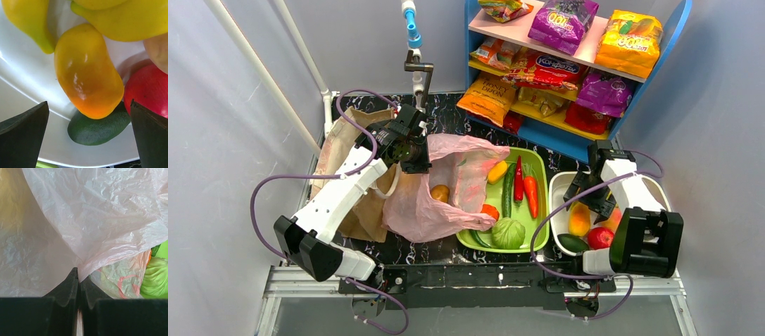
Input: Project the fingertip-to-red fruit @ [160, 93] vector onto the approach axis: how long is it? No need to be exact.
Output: 1 cm or so.
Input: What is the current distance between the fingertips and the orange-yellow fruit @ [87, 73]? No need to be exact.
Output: 3 cm, roughly.
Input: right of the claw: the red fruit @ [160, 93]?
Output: yes
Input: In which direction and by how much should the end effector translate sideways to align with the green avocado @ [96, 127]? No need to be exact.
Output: Probably 1 cm right.
